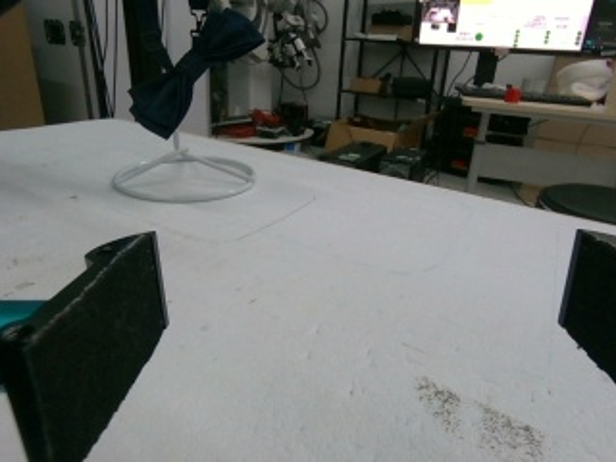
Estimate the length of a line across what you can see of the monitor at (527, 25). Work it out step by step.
True size ≈ 57.4 cm
Opposite edges: (418, 25), (586, 25)
Size in pixels = 586 - 418 = 168 px
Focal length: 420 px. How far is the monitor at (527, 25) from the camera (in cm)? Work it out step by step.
Distance = focal length × true size / size in pixels = 420 × 57.4 / 168 = 143.5 cm
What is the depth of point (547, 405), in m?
0.178
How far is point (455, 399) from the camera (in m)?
0.178
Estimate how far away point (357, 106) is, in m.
3.231
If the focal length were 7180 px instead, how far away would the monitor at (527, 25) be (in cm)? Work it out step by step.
Distance = focal length × true size / size in pixels = 7180 × 57.4 / 168 = 2453.2 cm
